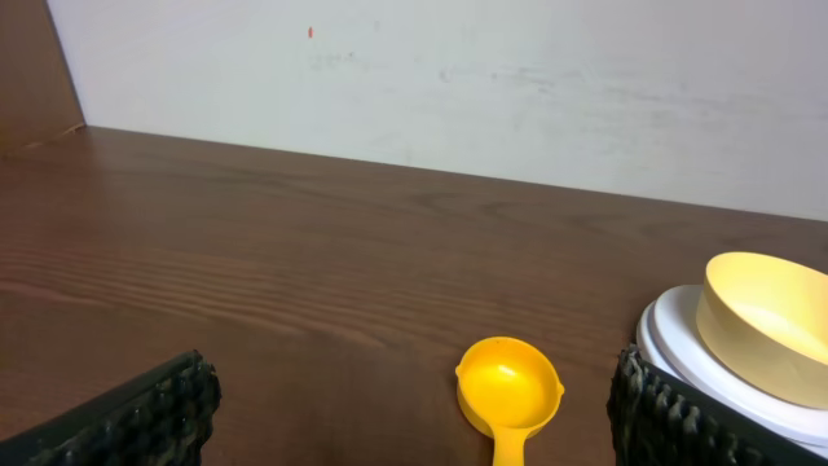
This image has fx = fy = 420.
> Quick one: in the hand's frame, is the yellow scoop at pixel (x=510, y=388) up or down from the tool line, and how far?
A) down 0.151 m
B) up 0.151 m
A
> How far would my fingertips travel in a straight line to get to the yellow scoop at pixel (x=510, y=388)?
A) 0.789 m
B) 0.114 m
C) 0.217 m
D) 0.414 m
C
